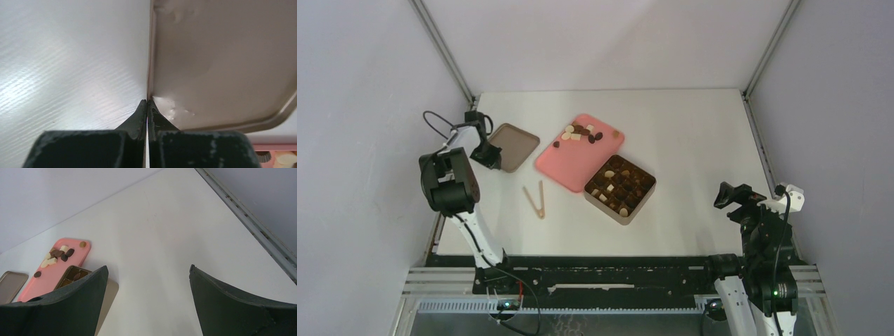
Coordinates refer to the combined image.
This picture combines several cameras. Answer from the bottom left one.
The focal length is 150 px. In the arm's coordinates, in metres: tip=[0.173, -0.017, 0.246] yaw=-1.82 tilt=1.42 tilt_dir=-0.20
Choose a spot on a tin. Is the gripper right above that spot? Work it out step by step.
Tin: at (75, 274)
Where the gripper would land: (186, 309)
Error right in the image ≈ -0.343 m
Error up in the image ≈ 0.122 m
Image right, in the arm's axes = (cos(yaw), sin(yaw)) = (cos(-1.82), sin(-1.82)) = (-0.247, -0.969)
Image up, in the arm's axes = (-sin(yaw), cos(yaw)) = (0.969, -0.247)
Move = error right * image right + error up * image up = -0.343 * (-0.247, -0.969) + 0.122 * (0.969, -0.247) = (0.203, 0.302) m
New position = tip + move = (0.173, -0.017) + (0.203, 0.302) = (0.376, 0.285) m
Length of the move = sqrt(0.203^2 + 0.302^2) = 0.364 m
Lined up (within 0.02 m)? 0.364 >= 0.02, so no
